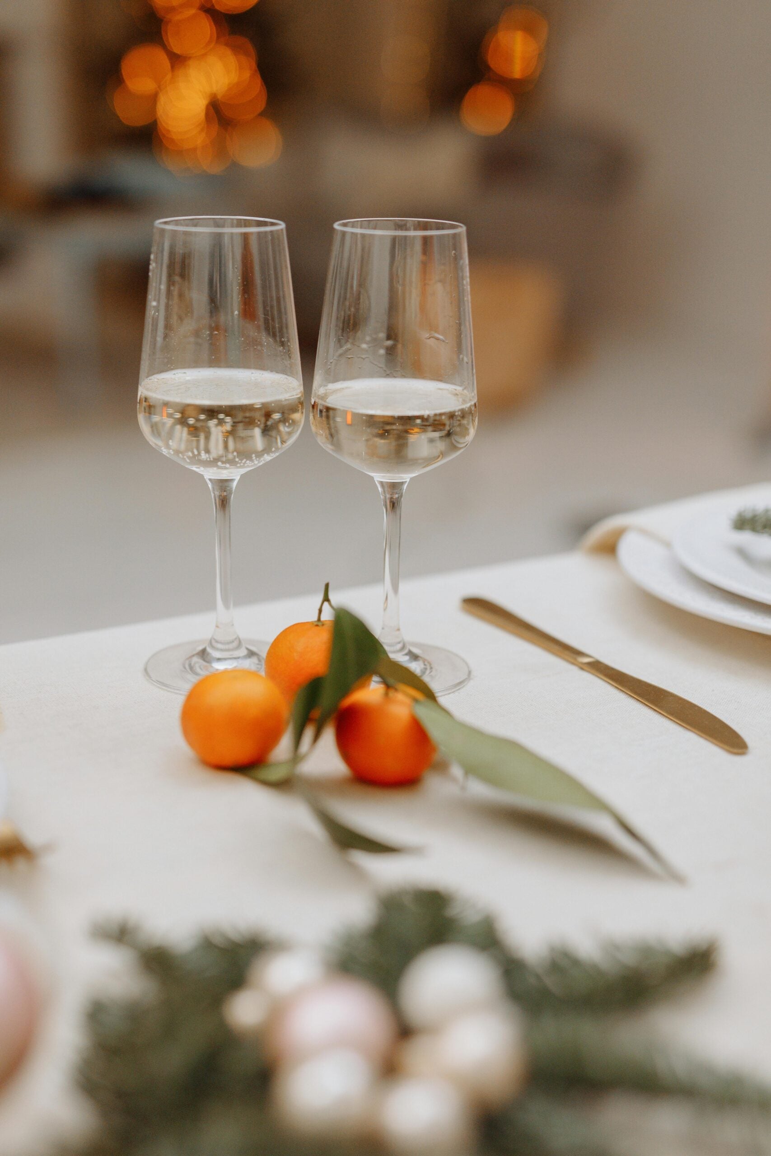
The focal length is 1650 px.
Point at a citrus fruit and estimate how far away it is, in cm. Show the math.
Location: (302, 653)
Edge pixels: (281, 692), (329, 583)
Size in pixels = sqrt((329 - 281)^2 + (692 - 583)^2) = 119 px
Real size ≈ 5.3 cm
Distance from the camera = focal length * real size / size in pixels = 1650 * 5.3 / 119 = 73.5 cm
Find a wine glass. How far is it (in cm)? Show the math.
Location: (398, 382)
Edge pixels: (391, 219), (436, 690)
Size in pixels = sqrt((436 - 391)^2 + (690 - 219)^2) = 473 px
Real size ≈ 21.9 cm
Distance from the camera = focal length * real size / size in pixels = 1650 * 21.9 / 473 = 76.4 cm
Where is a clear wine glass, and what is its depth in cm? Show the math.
Location: (217, 386)
Edge pixels: (203, 674), (224, 216)
Size in pixels = sqrt((224 - 203)^2 + (674 - 216)^2) = 458 px
Real size ≈ 21.4 cm
Distance from the camera = focal length * real size / size in pixels = 1650 * 21.4 / 458 = 77.1 cm
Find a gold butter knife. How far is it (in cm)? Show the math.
Location: (615, 676)
Edge pixels: (465, 598), (747, 748)
Size in pixels = sqrt((747 - 465)^2 + (748 - 598)^2) = 319 px
Real size ≈ 15.1 cm
Distance from the camera = focal length * real size / size in pixels = 1650 * 15.1 / 319 = 78.1 cm
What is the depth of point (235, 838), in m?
0.659
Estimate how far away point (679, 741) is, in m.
0.740
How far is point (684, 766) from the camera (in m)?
0.719
